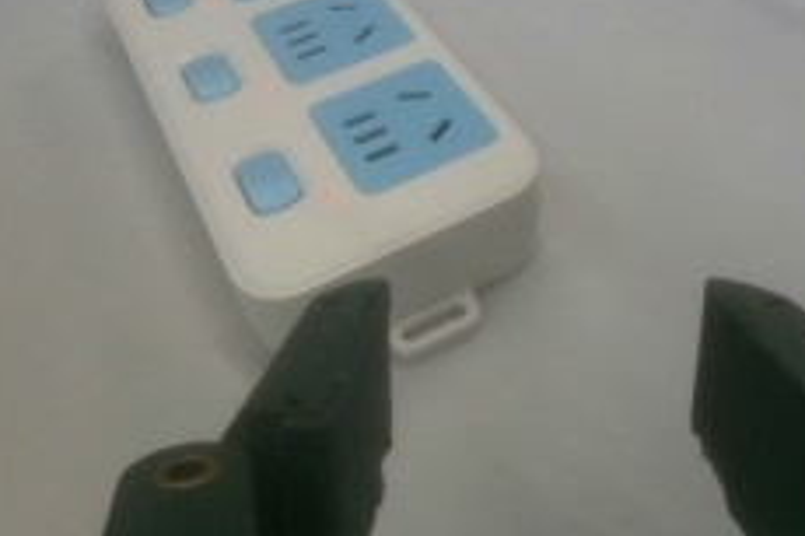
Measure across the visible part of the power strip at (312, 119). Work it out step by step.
True size ≈ 6.9 cm
Edge pixels: (187, 176), (452, 56)
Size in pixels = √((452 - 187)² + (176 - 56)²) = 291 px
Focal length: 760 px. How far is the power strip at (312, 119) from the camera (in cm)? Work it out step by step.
Distance from the camera = focal length · true size / size in pixels = 760 · 6.9 / 291 = 18.0 cm
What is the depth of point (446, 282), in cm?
16.9
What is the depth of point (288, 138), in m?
0.17
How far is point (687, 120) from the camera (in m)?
0.21
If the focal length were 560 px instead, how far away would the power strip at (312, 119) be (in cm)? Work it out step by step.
Distance from the camera = focal length · true size / size in pixels = 560 · 6.9 / 291 = 13.3 cm
